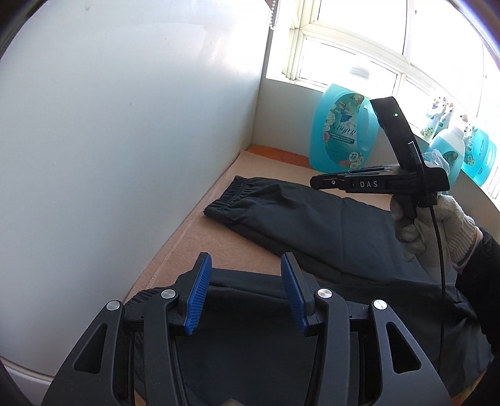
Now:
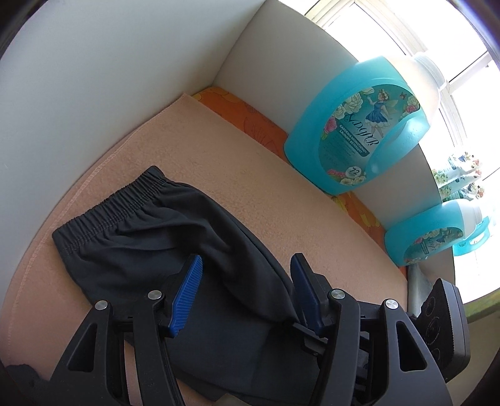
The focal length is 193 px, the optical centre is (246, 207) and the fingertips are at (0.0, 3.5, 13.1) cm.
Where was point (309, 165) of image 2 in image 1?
[327, 166]
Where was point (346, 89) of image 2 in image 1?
[324, 111]
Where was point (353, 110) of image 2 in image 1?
[332, 121]
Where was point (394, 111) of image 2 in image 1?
[352, 108]
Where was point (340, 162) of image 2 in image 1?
[342, 154]
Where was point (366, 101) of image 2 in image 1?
[336, 113]
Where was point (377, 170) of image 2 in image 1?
[366, 148]
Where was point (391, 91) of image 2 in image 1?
[344, 99]
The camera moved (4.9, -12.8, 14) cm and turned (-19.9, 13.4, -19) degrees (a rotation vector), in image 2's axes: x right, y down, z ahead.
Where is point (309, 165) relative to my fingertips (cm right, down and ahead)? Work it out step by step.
Same point in image 1: (327, 166)
Lens distortion: small
With the camera's turn undone = (327, 166) rotated by (19.9, -13.4, 19) degrees = (305, 119)
Parallax in y = 119 - 165 = -46 px
Pixels from centre = 119 - 207 = -88 px
Depth = (focal length × move down - pixels from centre × move ahead) / parallax = (193 × (-12.8) - (-88) × 14) / (-46) = (-2470.4 - (-1232)) / (-46) = -1238.4 / (-46) = 26.9 cm
Right of the camera ≈ 9.4 cm
Down from the camera ≈ -6.2 cm
From the fingertips = (right, down, depth) - fingertips = (9.4, -6.2, 26.9) - (0.0, 3.5, 13.1) = (9.4, -9.7, 13.8) cm
Between the fingers? no
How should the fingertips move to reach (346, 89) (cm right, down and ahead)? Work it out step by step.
Same point in image 1: (324, 111)
Lens distortion: too large to triangulate
Estimated depth ≈ 17.7 cm
Right of the camera ≈ 12.1 cm
Down from the camera ≈ -14.4 cm
From the fingertips = (right, down, depth) - fingertips = (12.1, -14.4, 17.7) - (0.0, 3.5, 13.1) = (12.1, -17.9, 4.6) cm
Between the fingers? no
